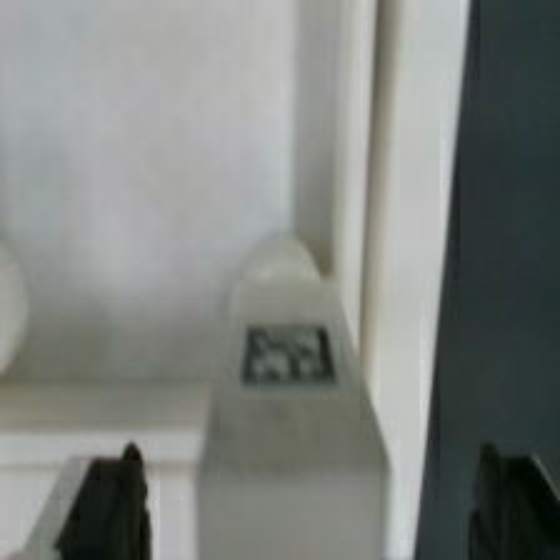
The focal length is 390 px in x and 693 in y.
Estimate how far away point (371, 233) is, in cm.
12.9
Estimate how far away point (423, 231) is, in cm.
13.0
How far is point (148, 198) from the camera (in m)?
0.150
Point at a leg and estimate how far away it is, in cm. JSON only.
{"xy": [296, 376], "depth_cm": 8.8}
